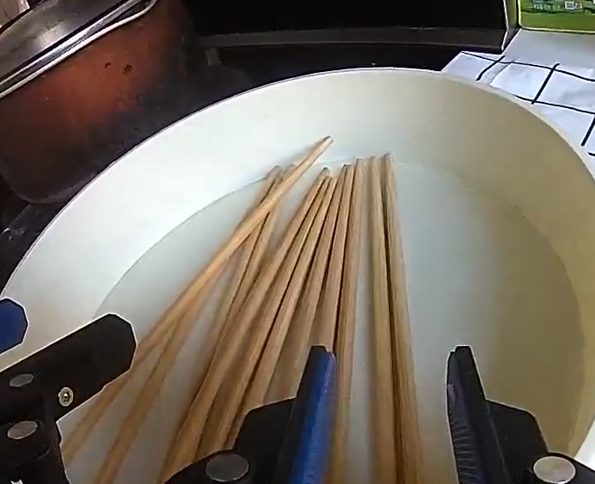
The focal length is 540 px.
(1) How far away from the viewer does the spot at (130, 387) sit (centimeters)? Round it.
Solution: 26
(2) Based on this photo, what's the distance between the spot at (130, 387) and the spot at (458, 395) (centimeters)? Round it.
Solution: 20
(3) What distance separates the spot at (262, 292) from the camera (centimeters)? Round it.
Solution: 26
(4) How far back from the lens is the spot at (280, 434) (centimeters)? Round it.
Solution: 9
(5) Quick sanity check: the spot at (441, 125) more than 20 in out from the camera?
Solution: no
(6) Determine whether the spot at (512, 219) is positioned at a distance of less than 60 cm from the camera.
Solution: yes
